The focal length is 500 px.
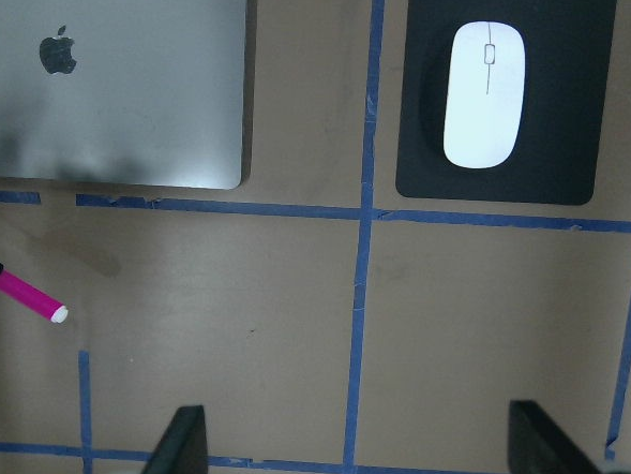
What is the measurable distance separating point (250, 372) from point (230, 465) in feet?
0.314

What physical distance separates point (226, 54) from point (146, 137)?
0.096 m

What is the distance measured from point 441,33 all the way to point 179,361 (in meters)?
0.362

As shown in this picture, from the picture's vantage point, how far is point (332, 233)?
0.427 meters

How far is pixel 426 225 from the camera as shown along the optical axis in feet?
1.386

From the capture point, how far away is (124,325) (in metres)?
0.448

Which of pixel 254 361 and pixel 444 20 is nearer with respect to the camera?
pixel 444 20

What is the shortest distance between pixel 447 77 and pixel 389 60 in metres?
0.049

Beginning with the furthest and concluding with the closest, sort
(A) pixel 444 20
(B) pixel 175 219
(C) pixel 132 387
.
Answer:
(C) pixel 132 387 → (B) pixel 175 219 → (A) pixel 444 20

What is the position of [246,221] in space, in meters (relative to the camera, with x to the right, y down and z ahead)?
(-0.059, -0.013, 0.428)

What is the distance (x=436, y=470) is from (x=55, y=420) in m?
0.359

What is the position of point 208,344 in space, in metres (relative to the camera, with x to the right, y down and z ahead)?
(-0.096, 0.097, 0.448)

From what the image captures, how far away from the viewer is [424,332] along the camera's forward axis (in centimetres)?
43.8

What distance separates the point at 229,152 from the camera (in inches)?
16.23

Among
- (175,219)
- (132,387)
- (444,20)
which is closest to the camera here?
(444,20)

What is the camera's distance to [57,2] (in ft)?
1.310

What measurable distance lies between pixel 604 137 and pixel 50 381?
0.532 m

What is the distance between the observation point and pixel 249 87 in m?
0.408

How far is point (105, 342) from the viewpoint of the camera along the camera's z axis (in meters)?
0.452

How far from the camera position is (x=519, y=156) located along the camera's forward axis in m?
0.409

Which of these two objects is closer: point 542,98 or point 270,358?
point 542,98

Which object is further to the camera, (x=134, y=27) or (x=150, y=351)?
(x=150, y=351)

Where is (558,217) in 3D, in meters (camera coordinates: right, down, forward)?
(0.206, -0.017, 0.417)
